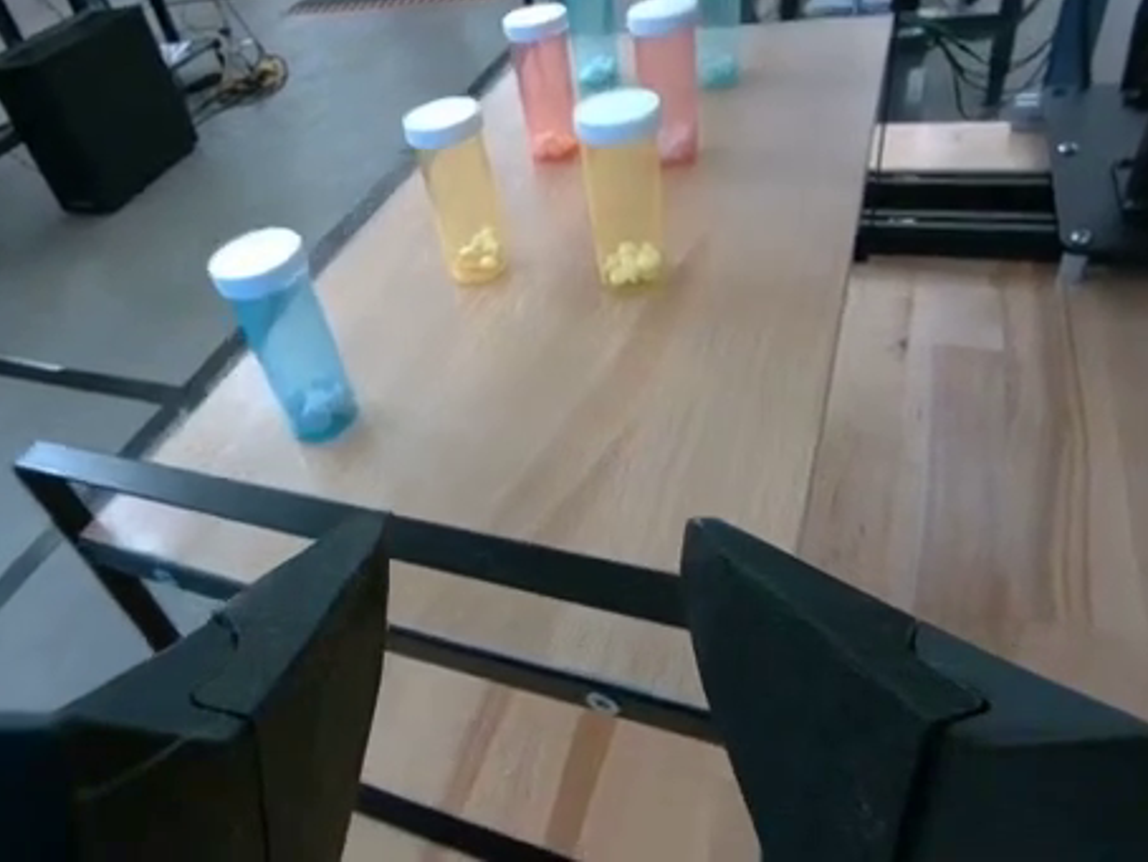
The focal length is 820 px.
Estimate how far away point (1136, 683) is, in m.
0.28
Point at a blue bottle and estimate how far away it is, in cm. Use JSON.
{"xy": [598, 69], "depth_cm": 40.6}
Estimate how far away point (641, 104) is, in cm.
24.2
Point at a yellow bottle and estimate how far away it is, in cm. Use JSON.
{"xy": [613, 117], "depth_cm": 24.0}
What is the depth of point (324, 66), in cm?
357.2
